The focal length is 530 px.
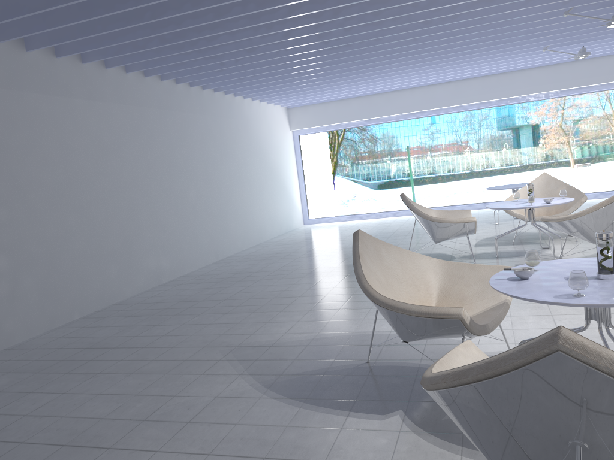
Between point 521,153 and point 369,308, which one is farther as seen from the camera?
point 521,153

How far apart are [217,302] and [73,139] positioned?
2.12 metres

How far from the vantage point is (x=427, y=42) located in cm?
661

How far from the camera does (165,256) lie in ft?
21.1

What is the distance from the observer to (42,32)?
181 inches

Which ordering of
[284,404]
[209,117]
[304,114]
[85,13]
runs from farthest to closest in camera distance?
1. [304,114]
2. [209,117]
3. [85,13]
4. [284,404]

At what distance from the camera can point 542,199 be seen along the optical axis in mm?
5440

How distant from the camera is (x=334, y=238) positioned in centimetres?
859

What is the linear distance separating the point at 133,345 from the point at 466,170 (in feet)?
31.0

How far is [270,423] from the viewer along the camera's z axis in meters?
2.40

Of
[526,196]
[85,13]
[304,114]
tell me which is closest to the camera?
[85,13]

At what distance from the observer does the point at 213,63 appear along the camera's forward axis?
6062mm

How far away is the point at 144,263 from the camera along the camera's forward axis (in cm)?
604

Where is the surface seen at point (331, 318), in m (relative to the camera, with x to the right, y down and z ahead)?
(0.18, 0.66, 3.98)

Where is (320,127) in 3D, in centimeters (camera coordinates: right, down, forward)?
(28, -211, 1095)

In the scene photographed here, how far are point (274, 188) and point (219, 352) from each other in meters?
6.64

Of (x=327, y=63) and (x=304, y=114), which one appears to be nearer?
(x=327, y=63)

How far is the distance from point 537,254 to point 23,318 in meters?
4.02

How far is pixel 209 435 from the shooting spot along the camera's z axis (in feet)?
7.75

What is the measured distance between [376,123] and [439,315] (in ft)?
28.7

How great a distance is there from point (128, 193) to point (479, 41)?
15.4 ft

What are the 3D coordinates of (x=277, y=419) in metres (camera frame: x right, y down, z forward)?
(-0.14, 0.87, 2.43)

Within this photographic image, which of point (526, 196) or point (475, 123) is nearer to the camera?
point (526, 196)
